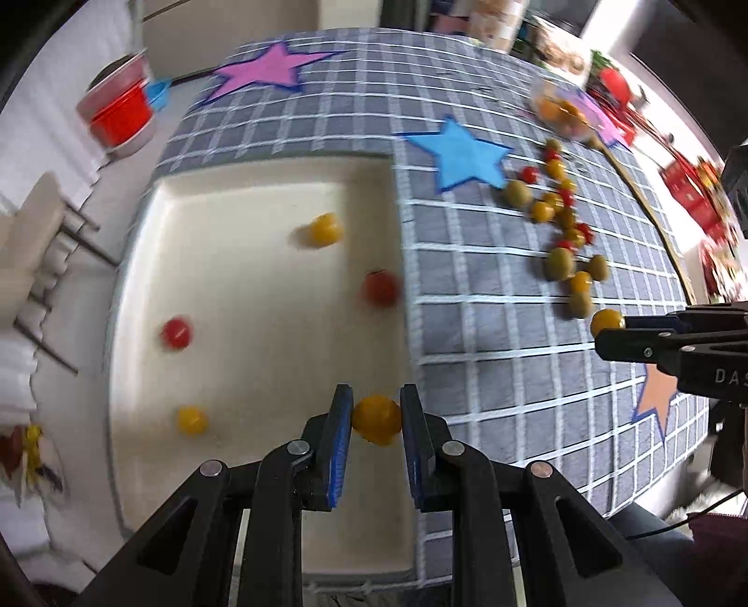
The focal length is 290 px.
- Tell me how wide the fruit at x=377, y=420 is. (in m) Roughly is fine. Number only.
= 0.02
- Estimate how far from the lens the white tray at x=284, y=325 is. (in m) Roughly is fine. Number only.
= 0.18
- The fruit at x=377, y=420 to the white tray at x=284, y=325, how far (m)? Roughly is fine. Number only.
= 0.10
